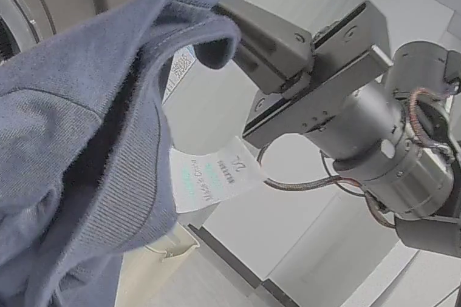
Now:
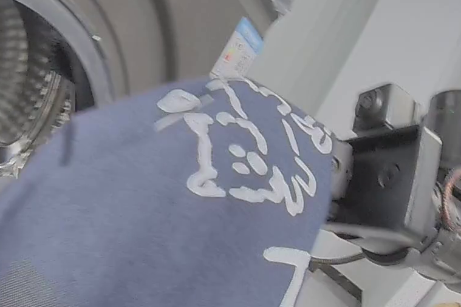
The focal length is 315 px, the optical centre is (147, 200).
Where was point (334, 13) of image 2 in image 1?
hidden
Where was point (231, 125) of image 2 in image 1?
moved
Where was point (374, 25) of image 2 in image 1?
hidden
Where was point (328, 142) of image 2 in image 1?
moved
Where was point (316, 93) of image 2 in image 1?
hidden
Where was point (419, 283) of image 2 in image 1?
[356, 303]
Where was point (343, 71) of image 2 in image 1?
hidden
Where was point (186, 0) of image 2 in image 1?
out of view
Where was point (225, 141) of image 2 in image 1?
moved
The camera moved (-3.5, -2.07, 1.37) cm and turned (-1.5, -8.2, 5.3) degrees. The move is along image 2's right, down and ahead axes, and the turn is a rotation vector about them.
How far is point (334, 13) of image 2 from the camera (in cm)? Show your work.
In image 1: hidden, so can't triangulate
Depth by eye ≈ 152.4 cm
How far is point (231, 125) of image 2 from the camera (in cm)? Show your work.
In image 1: it moved, so can't triangulate
Depth by eye ≈ 11.3 cm
